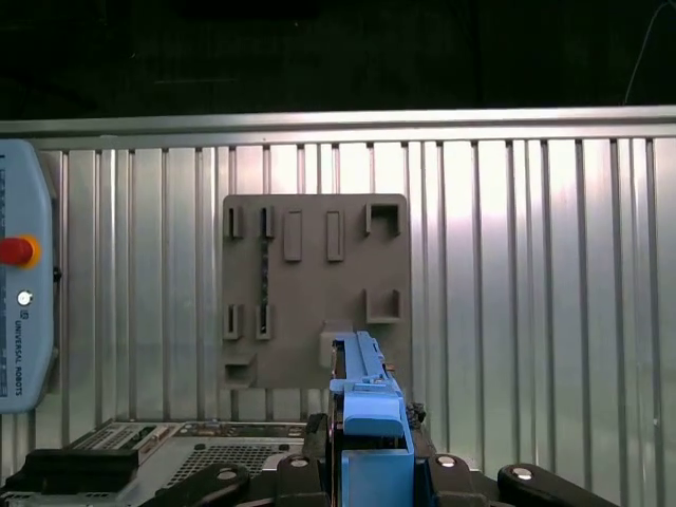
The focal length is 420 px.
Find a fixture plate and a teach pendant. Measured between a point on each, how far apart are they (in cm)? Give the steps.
Fixture plate: pixel (314, 290), depth ≈ 46.7 cm
Teach pendant: pixel (22, 307), depth ≈ 44.0 cm
Gap across the image ≈ 30.9 cm
Depth gap = 46.7 − 44.0 = 2.7 cm
Distance = √(gap across the image² + depth gap²) = √(30.9² + 2.7²) = 31.0 cm
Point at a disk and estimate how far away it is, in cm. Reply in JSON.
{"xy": [365, 397], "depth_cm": 13.4}
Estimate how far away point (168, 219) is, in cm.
48.1
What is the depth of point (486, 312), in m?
0.472
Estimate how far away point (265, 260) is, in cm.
46.4
